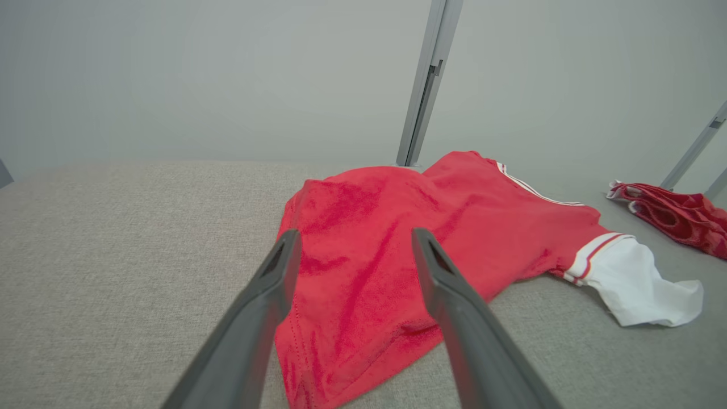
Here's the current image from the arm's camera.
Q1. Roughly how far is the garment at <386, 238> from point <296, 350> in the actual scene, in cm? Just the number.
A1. 12

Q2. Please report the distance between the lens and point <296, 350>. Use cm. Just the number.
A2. 17

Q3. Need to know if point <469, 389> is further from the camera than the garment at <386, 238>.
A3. No.

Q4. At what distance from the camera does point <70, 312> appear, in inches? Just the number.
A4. 7

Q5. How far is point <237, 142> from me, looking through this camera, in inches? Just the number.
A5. 26

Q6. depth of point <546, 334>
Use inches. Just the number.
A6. 8

